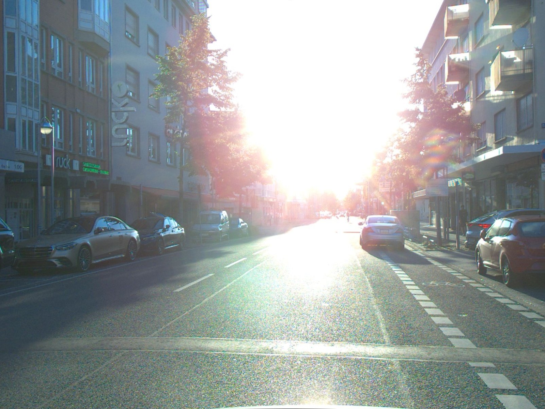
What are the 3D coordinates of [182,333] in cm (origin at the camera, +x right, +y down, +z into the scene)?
(-120, 164, 740)

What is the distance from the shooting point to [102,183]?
86.8ft

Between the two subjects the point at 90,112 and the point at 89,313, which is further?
the point at 90,112

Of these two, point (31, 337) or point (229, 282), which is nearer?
point (31, 337)

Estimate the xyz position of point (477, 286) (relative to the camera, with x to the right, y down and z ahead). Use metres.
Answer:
(4.78, 1.81, 12.70)

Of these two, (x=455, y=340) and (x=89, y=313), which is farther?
(x=89, y=313)

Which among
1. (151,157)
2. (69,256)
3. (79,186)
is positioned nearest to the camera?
(69,256)

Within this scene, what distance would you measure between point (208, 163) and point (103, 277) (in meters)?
12.4

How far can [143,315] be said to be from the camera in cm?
904

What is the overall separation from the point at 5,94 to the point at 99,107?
7.30 meters

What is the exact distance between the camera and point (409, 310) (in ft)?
30.4

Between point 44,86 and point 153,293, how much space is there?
1350 cm

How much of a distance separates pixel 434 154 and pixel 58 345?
21504mm

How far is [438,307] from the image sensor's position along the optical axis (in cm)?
963

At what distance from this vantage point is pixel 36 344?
7222mm

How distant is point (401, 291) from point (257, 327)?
4810mm

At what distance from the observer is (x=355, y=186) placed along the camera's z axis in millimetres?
79373

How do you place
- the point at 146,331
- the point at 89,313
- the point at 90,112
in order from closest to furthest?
the point at 146,331, the point at 89,313, the point at 90,112

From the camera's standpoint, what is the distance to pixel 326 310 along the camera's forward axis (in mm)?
9174

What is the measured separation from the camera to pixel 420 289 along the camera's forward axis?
11.9 metres

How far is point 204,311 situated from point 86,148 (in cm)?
1794

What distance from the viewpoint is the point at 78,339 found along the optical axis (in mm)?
7340

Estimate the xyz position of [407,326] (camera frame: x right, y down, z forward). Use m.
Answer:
(1.98, 1.70, 8.00)
